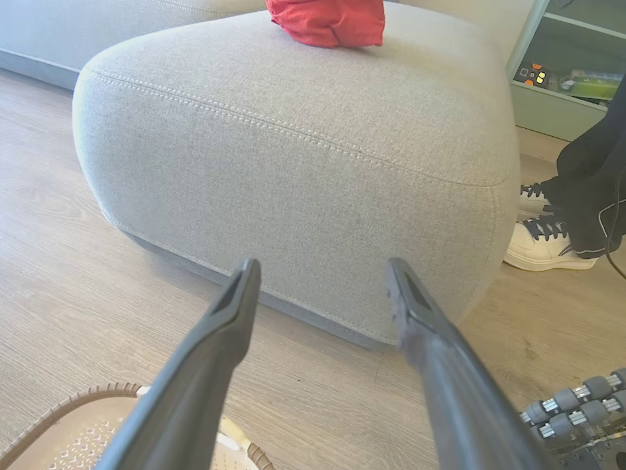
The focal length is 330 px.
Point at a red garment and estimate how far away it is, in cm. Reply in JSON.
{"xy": [330, 24], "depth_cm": 40.3}
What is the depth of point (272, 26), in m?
0.477
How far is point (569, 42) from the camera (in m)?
1.371
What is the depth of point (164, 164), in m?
0.381
